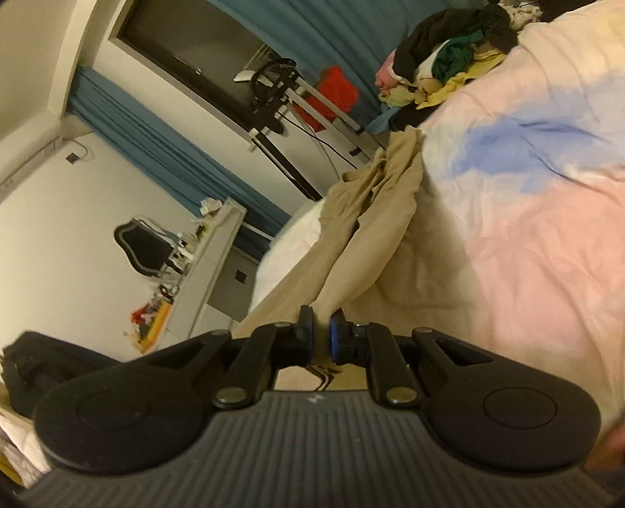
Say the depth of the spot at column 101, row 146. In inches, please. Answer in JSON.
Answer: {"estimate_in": 67.0}
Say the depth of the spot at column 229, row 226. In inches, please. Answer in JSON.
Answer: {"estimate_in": 70.4}
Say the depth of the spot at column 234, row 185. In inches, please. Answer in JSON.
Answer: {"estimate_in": 75.9}
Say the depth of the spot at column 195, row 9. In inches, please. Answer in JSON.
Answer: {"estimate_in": 49.9}
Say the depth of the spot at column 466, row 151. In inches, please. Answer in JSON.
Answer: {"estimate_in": 18.2}
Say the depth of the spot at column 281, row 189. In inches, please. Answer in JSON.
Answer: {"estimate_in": 80.4}
